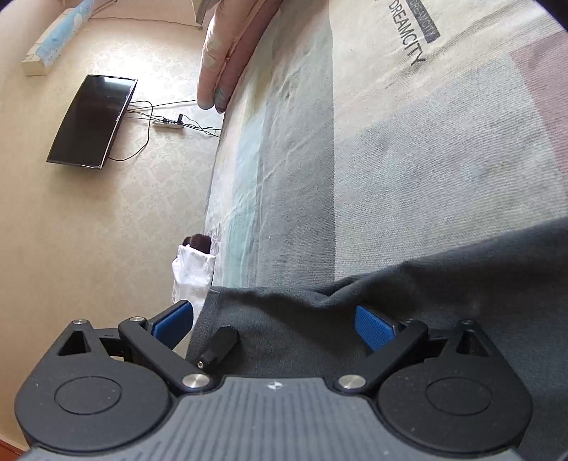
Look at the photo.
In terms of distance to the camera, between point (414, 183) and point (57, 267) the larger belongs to point (57, 267).
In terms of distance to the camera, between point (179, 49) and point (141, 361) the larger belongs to point (179, 49).
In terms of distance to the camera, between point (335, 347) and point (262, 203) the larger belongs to point (262, 203).
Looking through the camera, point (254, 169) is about 47 cm away.
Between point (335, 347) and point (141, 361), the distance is 12 cm.
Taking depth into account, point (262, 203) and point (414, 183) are 28 cm apart.
